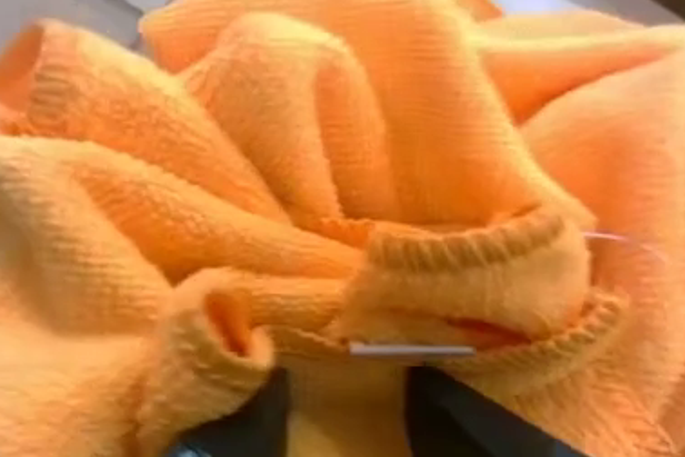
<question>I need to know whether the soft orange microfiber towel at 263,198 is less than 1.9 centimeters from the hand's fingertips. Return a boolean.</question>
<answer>false</answer>
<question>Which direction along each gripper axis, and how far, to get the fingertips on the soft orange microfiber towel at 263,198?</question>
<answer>1.8 centimeters to the left; 3.5 centimeters up; 0.8 centimeters forward</answer>
